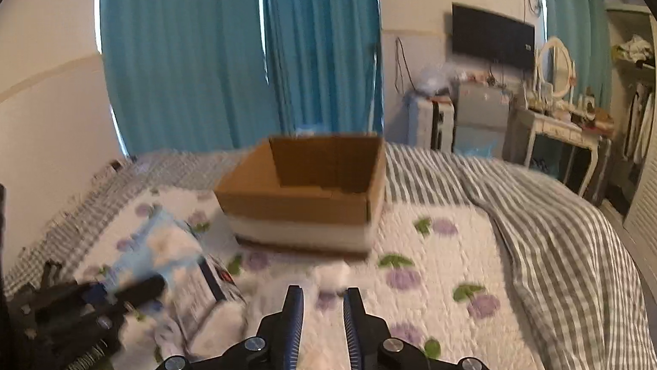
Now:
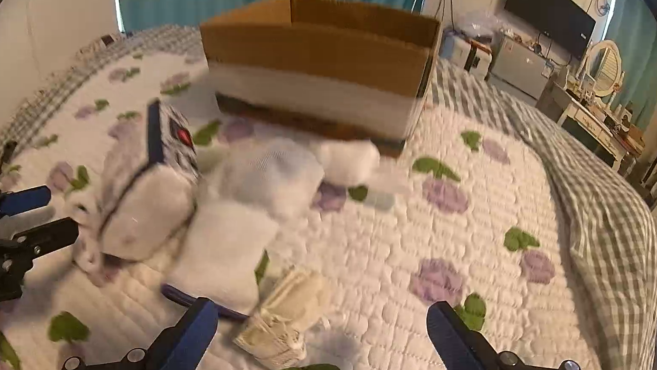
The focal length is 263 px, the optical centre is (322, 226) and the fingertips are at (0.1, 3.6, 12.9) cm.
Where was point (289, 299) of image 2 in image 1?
[311, 363]
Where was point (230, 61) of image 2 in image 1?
[242, 217]
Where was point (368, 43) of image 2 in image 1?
[328, 202]
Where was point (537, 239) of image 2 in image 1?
[483, 285]
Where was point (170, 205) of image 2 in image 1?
[232, 323]
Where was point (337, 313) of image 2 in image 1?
[339, 367]
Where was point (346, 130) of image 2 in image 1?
[328, 252]
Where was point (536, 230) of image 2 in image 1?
[482, 279]
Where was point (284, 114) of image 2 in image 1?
[285, 247]
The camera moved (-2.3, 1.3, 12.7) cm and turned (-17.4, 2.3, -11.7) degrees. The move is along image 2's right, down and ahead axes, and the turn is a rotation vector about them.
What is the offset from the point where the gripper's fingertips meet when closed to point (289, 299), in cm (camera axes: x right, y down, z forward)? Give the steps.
Same point in image 1: (311, 363)
Lens distortion: too large to triangulate
Depth by eye ≈ 13.5 cm
Right of the camera ≈ -1.8 cm
Down from the camera ≈ 3.9 cm
Offset = (right, down, depth) − fingertips = (-1.8, 3.9, 13.5) − (0.1, 3.6, 12.9) = (-1.9, 0.3, 0.6) cm
If I closed now, would that point be between the fingertips? maybe
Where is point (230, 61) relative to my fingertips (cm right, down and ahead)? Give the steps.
Same point in image 1: (242, 217)
Lens distortion: too large to triangulate
Depth by eye ≈ 20.3 cm
Right of the camera ≈ -8.8 cm
Down from the camera ≈ -15.7 cm
Offset = (right, down, depth) − fingertips = (-8.8, -15.7, 20.3) − (0.1, 3.6, 12.9) = (-8.9, -19.3, 7.4) cm
If I closed now, would that point be between the fingertips? no
